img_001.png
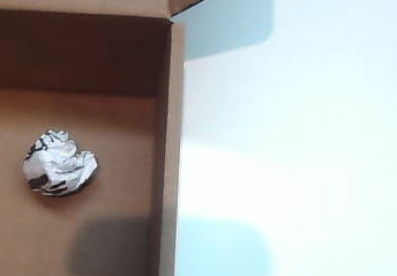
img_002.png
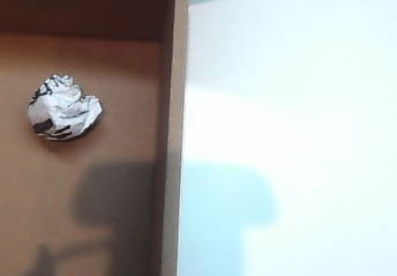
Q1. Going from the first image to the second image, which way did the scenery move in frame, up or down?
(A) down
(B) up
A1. B

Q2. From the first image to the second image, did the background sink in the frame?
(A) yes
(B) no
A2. B

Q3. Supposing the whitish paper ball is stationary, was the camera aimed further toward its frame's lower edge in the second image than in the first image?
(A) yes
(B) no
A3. A

